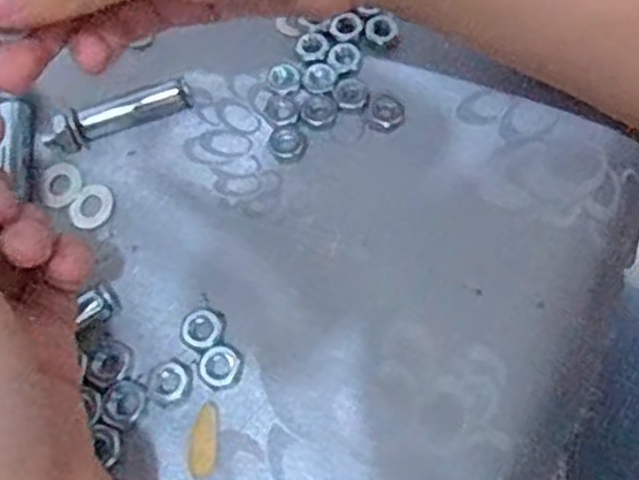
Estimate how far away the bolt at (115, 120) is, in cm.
27.8
